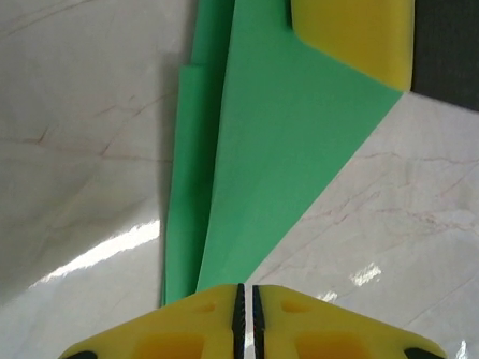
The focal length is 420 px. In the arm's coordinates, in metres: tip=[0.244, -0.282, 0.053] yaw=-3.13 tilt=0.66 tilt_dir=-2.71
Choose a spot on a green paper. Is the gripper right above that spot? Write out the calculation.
Green paper: at (300, 110)
Spot straight below the gripper: (175, 249)
Error right in the image ≈ 0.043 m
Error up in the image ≈ 0.037 m
Image right, in the arm's axes = (cos(yaw), sin(yaw)) = (cos(-3.13), sin(-3.13)) = (-1.000, -0.012)
Image up, in the arm's axes = (-sin(yaw), cos(yaw)) = (0.012, -1.000)
Move = error right × image right + error up × image up = 0.043 × (-1.000, -0.012) + 0.037 × (0.012, -1.000) = (-0.043, -0.038) m
Target = tip + move = (0.244, -0.282) + (-0.043, -0.038) = (0.201, -0.320) m
Length of the move = √((-0.043)² + (-0.038)²) = 0.057 m
Lined up (within 0.02 m)? 0.057 ≥ 0.02, so no
